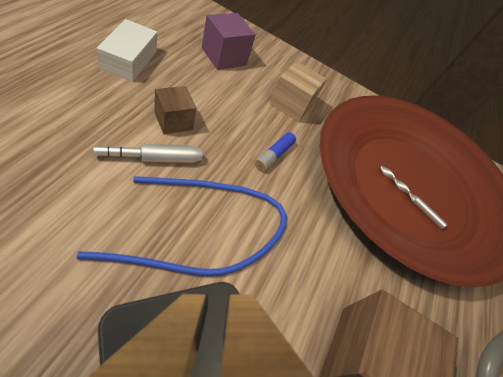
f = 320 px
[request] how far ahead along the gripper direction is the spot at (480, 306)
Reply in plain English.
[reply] Approx. 0.106 m.
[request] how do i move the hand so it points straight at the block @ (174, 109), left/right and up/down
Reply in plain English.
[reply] You'd go 0.041 m left and 0.071 m up.
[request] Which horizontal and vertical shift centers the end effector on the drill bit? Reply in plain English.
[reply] 0.145 m right and 0.001 m up to line up with the drill bit.
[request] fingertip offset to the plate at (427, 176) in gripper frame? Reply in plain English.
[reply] The fingertips need to go 0.170 m right, 0.015 m up and 0.180 m forward.
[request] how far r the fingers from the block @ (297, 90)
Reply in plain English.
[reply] I estimate 0.201 m.
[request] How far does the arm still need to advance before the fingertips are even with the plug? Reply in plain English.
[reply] 0.113 m.
